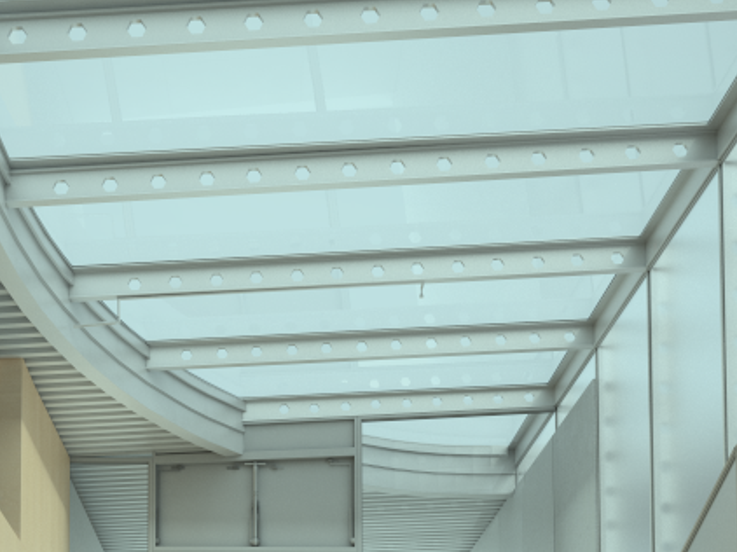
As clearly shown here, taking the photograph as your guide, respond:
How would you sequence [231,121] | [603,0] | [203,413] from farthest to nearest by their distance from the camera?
[203,413] → [231,121] → [603,0]

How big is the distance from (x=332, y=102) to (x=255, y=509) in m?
5.79

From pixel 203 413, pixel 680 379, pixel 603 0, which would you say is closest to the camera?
pixel 603 0

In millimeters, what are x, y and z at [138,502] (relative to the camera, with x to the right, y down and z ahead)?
(-2204, 2052, 14448)

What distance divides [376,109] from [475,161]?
0.83 meters

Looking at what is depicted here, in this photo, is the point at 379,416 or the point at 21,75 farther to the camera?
the point at 379,416

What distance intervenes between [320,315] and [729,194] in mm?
3914

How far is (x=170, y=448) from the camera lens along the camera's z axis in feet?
47.5

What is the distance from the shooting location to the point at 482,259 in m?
11.9

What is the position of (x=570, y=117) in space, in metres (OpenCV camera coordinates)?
(1.23, -0.89, 10.13)

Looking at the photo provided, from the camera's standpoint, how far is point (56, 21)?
846cm

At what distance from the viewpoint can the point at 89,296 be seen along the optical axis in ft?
37.8

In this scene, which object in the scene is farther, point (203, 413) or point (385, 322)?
point (203, 413)

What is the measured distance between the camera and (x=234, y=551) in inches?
563

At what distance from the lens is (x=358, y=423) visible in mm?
14876

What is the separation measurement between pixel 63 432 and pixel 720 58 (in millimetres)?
6759

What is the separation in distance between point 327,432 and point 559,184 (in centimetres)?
466

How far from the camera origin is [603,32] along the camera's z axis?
925 centimetres

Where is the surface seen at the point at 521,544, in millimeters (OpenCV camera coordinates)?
(1504, 2476, 14559)

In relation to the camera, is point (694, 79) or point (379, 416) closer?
point (694, 79)

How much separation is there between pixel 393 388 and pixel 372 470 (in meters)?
0.80

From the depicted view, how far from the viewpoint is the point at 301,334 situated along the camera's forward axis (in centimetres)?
1328

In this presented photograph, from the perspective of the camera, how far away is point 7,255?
9.87m
